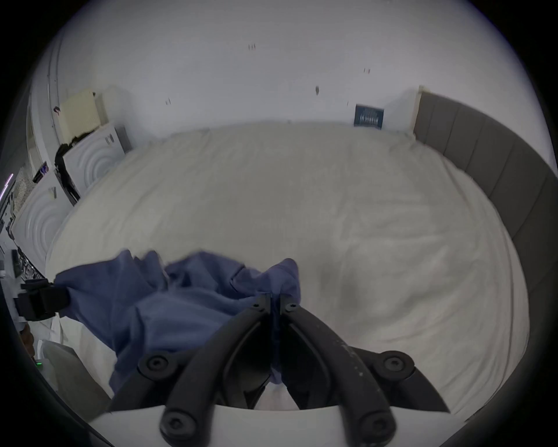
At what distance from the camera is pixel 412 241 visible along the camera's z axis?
217mm

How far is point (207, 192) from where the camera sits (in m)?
0.338

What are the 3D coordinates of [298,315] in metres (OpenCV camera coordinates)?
(0.010, 0.048, 0.077)

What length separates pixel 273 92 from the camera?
0.728m

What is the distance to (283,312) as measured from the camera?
81mm

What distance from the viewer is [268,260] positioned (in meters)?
0.223

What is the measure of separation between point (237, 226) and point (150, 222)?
8.41 inches

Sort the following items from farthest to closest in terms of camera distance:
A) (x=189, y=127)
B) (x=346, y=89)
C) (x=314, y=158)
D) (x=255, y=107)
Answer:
(x=189, y=127)
(x=255, y=107)
(x=346, y=89)
(x=314, y=158)

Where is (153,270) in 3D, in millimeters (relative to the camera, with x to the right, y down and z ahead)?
(-201, 75, 209)

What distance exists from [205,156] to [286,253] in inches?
17.46

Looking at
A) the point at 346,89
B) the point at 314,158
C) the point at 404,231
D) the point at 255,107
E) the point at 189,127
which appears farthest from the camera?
the point at 189,127

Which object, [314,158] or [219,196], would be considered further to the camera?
[314,158]

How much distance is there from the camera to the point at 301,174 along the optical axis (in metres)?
0.358

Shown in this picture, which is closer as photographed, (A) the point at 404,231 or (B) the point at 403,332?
(B) the point at 403,332

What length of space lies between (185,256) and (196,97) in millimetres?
1066

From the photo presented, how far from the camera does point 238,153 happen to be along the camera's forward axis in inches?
18.38

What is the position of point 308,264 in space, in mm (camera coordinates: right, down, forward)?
(39, 54, 215)

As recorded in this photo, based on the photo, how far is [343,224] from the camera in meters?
0.253

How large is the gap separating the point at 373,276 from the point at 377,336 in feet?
0.266

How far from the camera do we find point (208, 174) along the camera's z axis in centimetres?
39.2

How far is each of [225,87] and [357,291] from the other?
3.636 ft

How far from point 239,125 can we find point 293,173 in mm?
623

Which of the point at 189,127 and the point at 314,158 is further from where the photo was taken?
the point at 189,127
